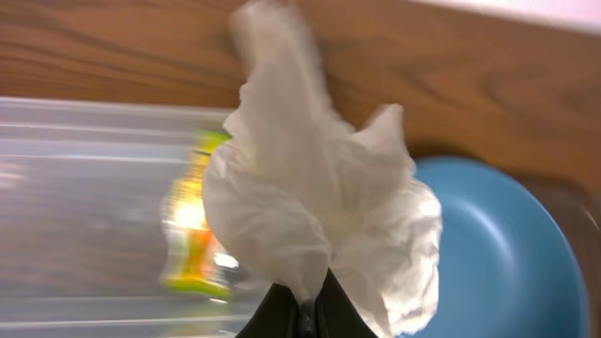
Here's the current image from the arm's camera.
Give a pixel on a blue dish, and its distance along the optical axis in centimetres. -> [507, 253], 28.5 cm
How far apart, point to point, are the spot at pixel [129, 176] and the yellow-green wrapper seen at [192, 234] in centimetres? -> 9.3 cm
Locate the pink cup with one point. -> This image doesn't seem to have a pink cup in it.
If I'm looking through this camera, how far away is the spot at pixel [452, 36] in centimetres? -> 34.8 cm
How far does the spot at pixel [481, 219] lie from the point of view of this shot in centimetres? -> 28.9 cm
